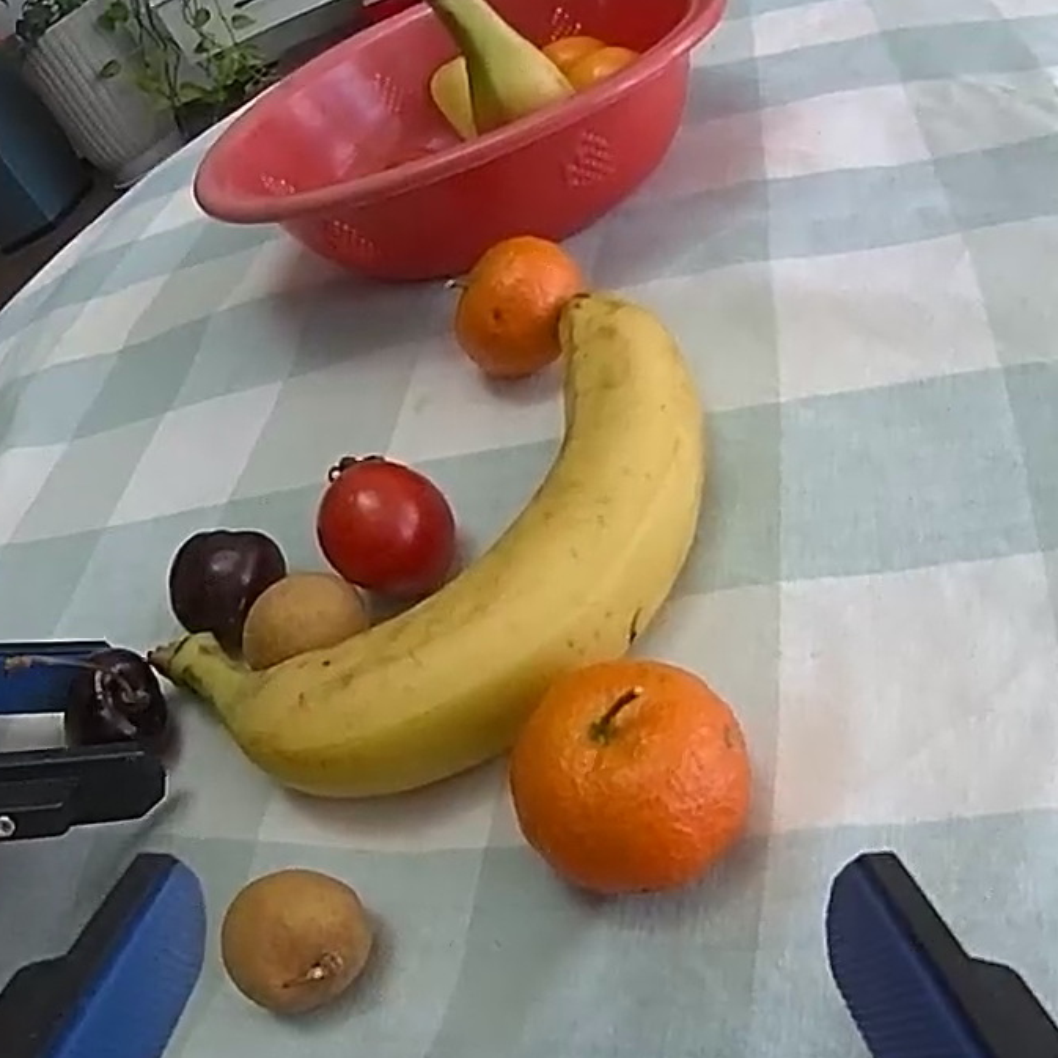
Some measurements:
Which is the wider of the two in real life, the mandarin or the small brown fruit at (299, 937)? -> The mandarin.
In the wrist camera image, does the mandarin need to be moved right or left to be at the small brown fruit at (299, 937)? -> Left.
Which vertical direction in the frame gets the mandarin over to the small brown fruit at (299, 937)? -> Down.
